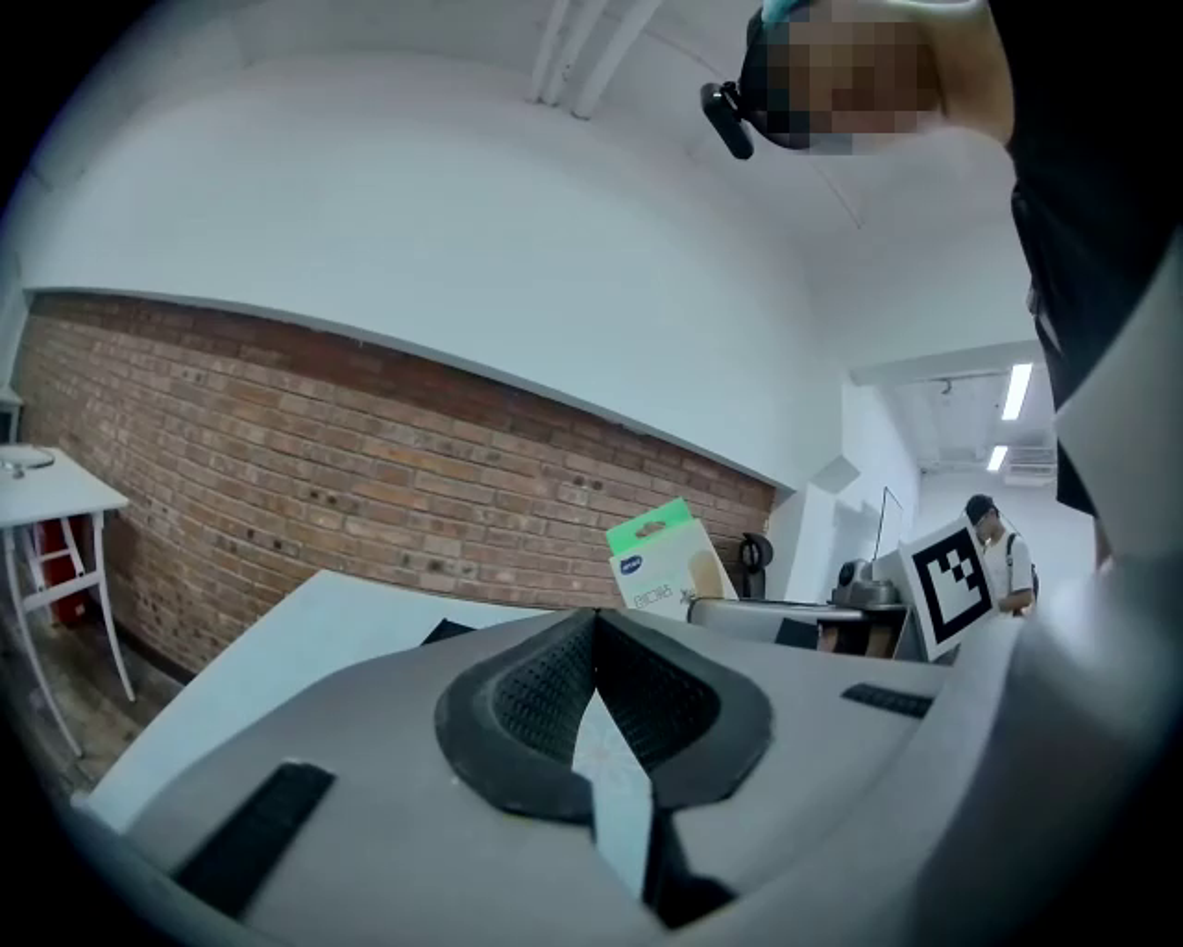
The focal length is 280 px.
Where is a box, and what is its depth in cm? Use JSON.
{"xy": [668, 563], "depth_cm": 18.2}
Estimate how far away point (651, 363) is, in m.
0.862
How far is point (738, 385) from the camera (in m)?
1.037
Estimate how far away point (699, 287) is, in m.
0.958
